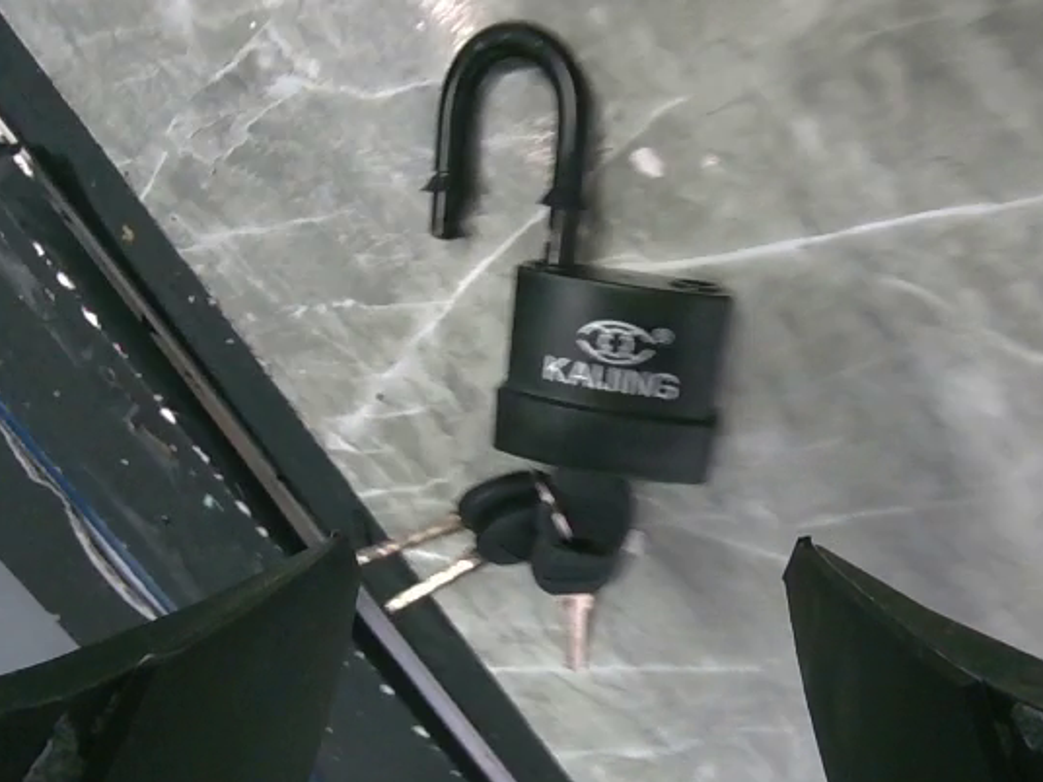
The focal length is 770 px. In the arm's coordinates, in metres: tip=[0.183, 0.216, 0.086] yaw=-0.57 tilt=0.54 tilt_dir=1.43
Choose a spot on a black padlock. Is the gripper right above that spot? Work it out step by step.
Black padlock: at (610, 390)
Spot straight below the gripper: (620, 470)
Gap right in the picture ≈ -0.003 m
Gap up in the picture ≈ 0.019 m
Picture right, in the arm's axes = (cos(yaw), sin(yaw)) = (cos(-0.57), sin(-0.57)) = (0.842, -0.540)
Picture up, in the arm's axes = (-sin(yaw), cos(yaw)) = (0.540, 0.842)
Move = gap right × picture right + gap up × picture up = -0.003 × (0.842, -0.540) + 0.019 × (0.540, 0.842) = (0.008, 0.018) m
Target = tip + move = (0.183, 0.216) + (0.008, 0.018) = (0.191, 0.234) m
Distance to move = √(0.008² + 0.018²) = 0.01970 m
Lined up (within 0.02 m)? 0.01970 < 0.02, so yes
